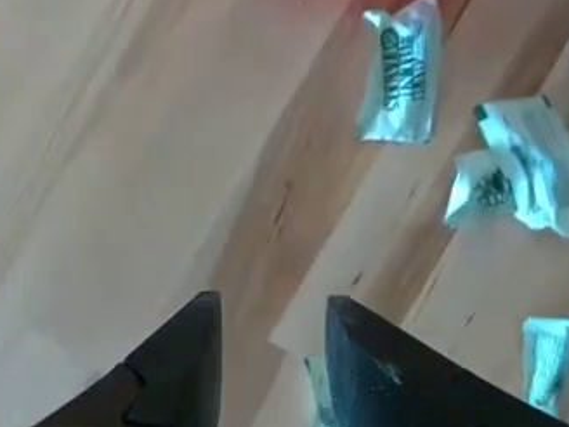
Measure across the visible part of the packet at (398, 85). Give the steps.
Physical size ≈ 5.4 cm
Edges: (396, 141), (403, 9)
Apparent size = √((403 − 396)² + (141 − 9)²) = 132 px
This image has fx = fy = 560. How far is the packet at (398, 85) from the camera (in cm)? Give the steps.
Depth = focal length × physical size ÷ apparent size = 560 × 5.4 ÷ 132 = 22.9 cm
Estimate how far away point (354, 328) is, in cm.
9.7
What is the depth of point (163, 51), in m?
0.242
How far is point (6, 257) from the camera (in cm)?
24.0
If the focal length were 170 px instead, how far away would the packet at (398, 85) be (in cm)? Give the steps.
Depth = focal length × physical size ÷ apparent size = 170 × 5.4 ÷ 132 = 7.0 cm
